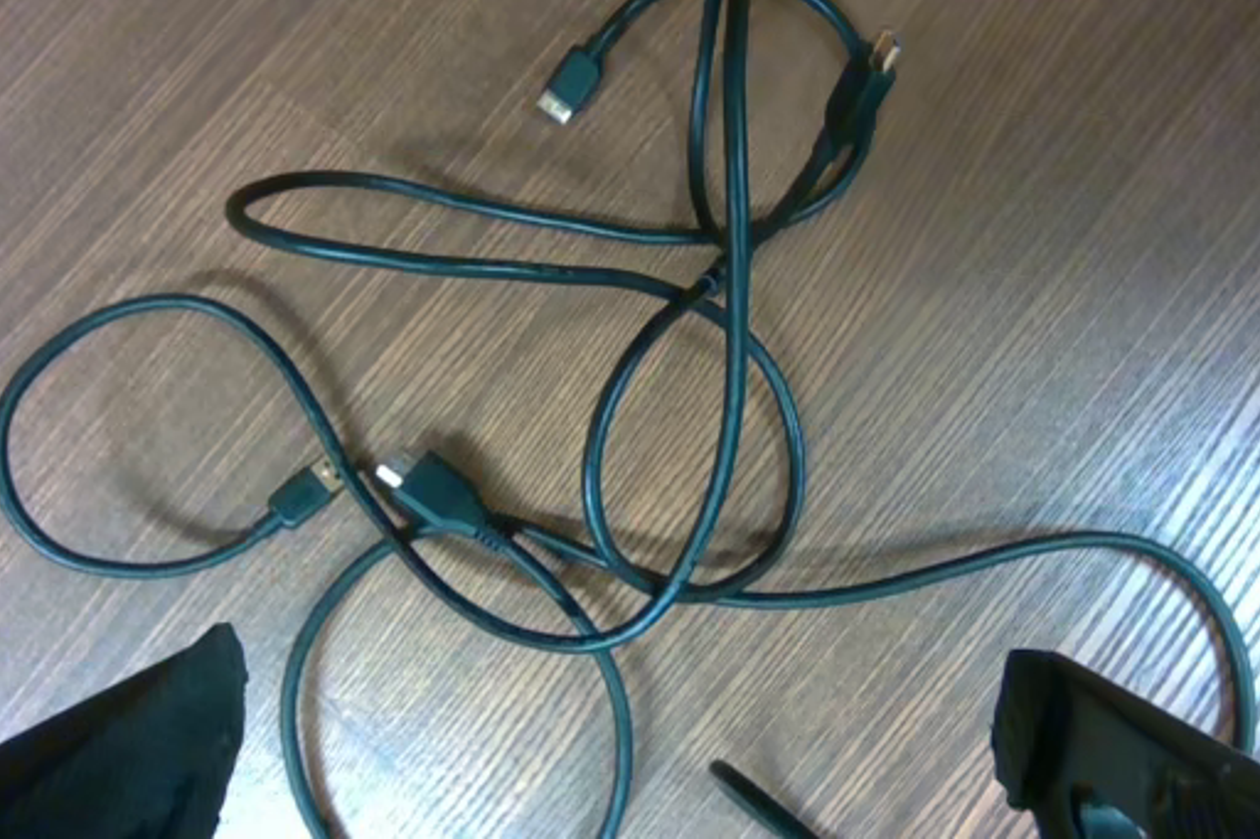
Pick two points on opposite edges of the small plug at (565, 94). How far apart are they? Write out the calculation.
Physical size ≈ 2.7 cm
Opposite edges: (552, 116), (591, 56)
Apparent size = √((591 − 552)² + (116 − 56)²) = 72 px
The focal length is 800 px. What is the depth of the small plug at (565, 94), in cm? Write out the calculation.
Distance from the camera = focal length × physical size / apparent size = 800 × 2.7 / 72 = 30.0 cm
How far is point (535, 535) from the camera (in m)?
0.29
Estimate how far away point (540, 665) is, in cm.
28.3
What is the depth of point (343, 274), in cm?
30.7
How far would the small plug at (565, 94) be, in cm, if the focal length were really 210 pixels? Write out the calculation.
Distance from the camera = focal length × physical size / apparent size = 210 × 2.7 / 72 = 7.9 cm
